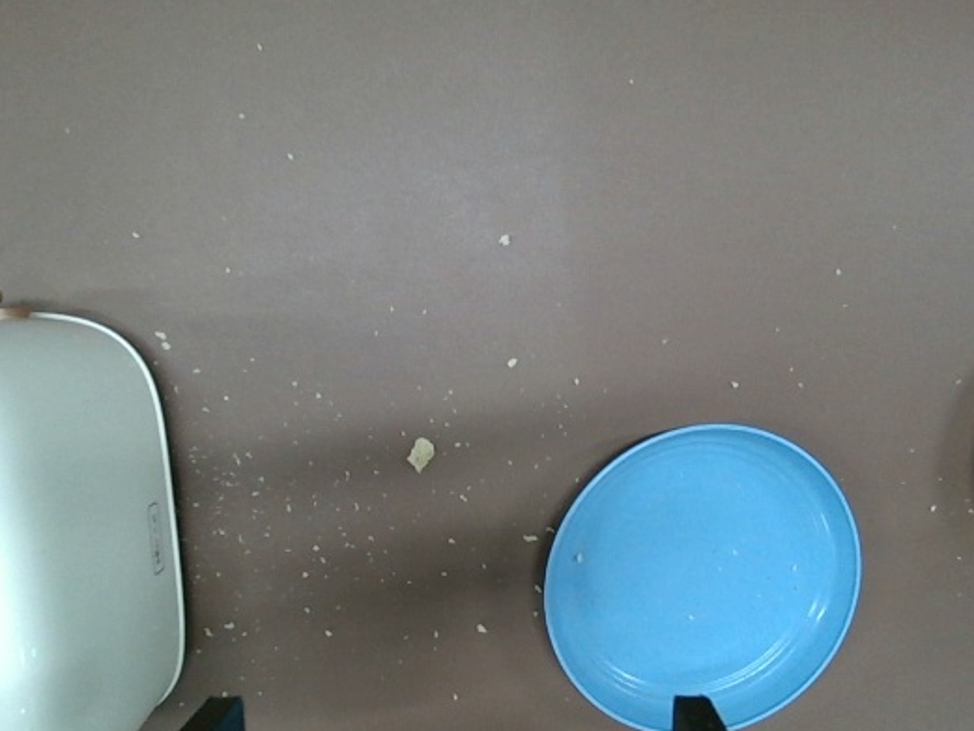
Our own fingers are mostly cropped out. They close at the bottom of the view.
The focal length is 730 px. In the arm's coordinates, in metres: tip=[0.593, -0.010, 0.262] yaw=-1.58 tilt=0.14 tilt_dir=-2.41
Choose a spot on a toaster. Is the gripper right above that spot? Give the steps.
Toaster: at (32, 543)
Spot straight below the gripper: (445, 457)
Gap right in the picture ≈ -0.154 m
Gap up in the picture ≈ 0.009 m, after correcting for the viewing angle (in raw pixels, the point is below the landing spot)
Picture right, in the arm's axes = (cos(yaw), sin(yaw)) = (cos(-1.58), sin(-1.58)) = (-0.009, -1.000)
Picture up, in the arm's axes = (-sin(yaw), cos(yaw)) = (1.000, -0.009)
Move = gap right · picture right + gap up · picture up = -0.154 · (-0.009, -1.000) + 0.009 · (1.000, -0.009) = (0.010, 0.154) m
Target = tip + move = (0.593, -0.010) + (0.010, 0.154) = (0.603, 0.144) m
Distance to move = √(0.010² + 0.154²) = 0.154 m
Lined up (within 0.02 m)? 0.154 ≥ 0.02, so no
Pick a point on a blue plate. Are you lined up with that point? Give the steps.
Blue plate: at (705, 576)
Spot straight below the gripper: (445, 457)
Gap right in the picture ≈ 0.159 m
Gap up in the picture ≈ -0.083 m
Picture right, in the arm's axes = (cos(yaw), sin(yaw)) = (cos(-1.58), sin(-1.58)) = (-0.009, -1.000)
Picture up, in the arm's axes = (-sin(yaw), cos(yaw)) = (1.000, -0.009)
Move = gap right · picture right + gap up · picture up = 0.159 · (-0.009, -1.000) + (-0.083) · (1.000, -0.009) = (-0.084, -0.158) m
Target = tip + move = (0.593, -0.010) + (-0.084, -0.158) = (0.509, -0.168) m
Distance to move = √((-0.084)² + (-0.158)²) = 0.179 m
Lined up (within 0.02 m)? 0.179 ≥ 0.02, so no
